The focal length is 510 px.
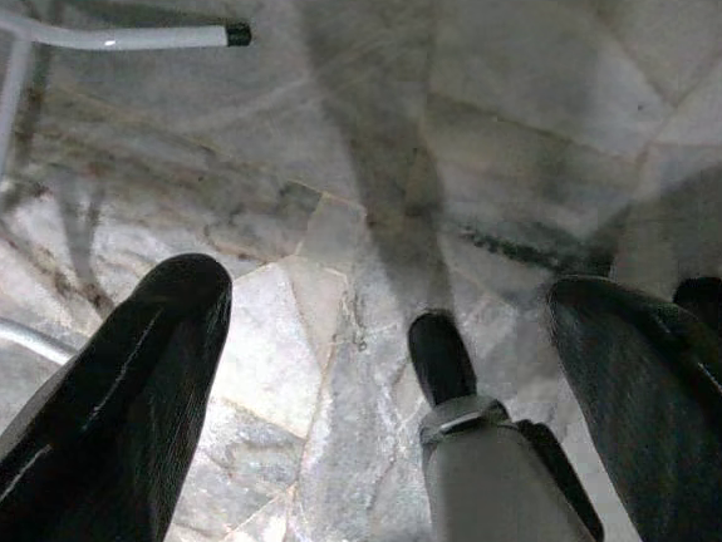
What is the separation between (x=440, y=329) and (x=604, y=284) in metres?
0.558

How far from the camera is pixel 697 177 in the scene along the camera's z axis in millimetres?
599

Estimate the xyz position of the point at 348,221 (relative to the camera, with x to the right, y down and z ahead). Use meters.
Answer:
(-0.016, -0.063, 0.650)

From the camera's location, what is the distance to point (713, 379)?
6.2cm

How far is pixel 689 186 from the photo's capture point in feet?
1.970

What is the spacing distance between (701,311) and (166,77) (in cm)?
72.3

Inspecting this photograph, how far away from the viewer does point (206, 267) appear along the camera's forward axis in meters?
0.093

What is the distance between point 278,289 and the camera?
2.188 ft

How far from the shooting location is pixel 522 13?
2.011ft

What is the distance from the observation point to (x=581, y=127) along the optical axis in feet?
2.012

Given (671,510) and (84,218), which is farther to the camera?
(84,218)

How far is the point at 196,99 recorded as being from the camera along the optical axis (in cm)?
66.2

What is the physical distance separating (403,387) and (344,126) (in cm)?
34.2

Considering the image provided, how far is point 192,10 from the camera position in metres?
0.657

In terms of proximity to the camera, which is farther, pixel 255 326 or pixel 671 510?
pixel 255 326

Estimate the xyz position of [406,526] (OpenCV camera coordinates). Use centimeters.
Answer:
(5.9, 33.4, 66.9)

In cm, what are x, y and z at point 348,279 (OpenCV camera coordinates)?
(-1.6, 1.0, 65.6)

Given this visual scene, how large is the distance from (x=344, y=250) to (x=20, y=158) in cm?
47.0

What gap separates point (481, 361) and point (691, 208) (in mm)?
310

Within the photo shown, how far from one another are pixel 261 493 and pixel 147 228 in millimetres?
389

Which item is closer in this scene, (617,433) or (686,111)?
(617,433)
